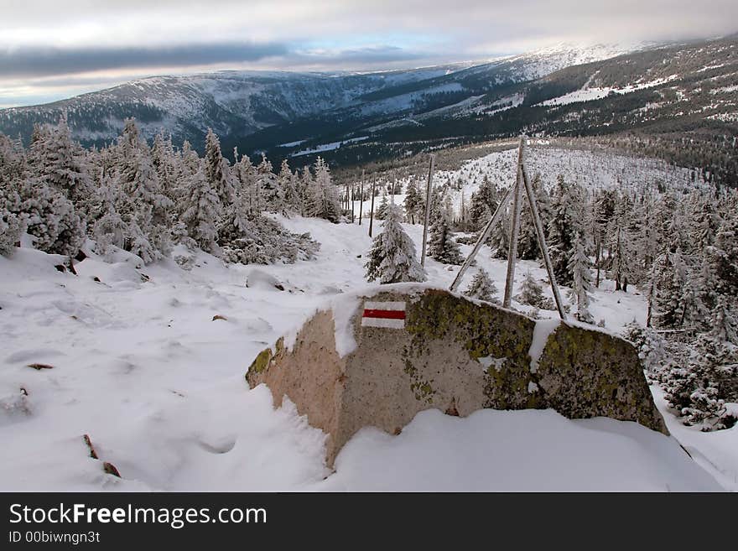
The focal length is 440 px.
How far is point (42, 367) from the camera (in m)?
5.953
